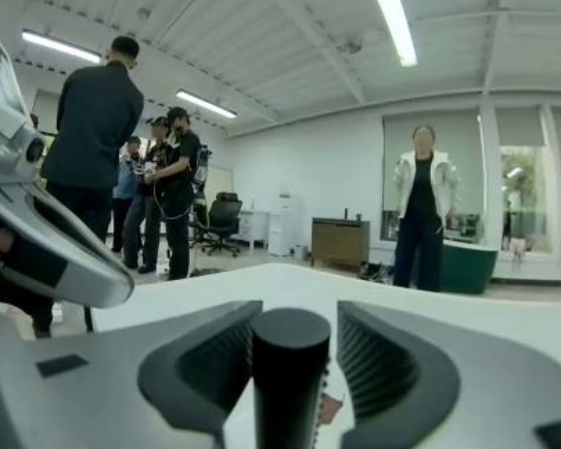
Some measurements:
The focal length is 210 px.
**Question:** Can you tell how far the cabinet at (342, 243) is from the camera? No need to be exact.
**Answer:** 2.8 m

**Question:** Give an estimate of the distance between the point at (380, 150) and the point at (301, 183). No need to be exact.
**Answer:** 1.5 m

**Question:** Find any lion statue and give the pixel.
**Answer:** I can't tell, because I don't see any lion statue.

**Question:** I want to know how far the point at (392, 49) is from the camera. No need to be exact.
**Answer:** 1.8 m

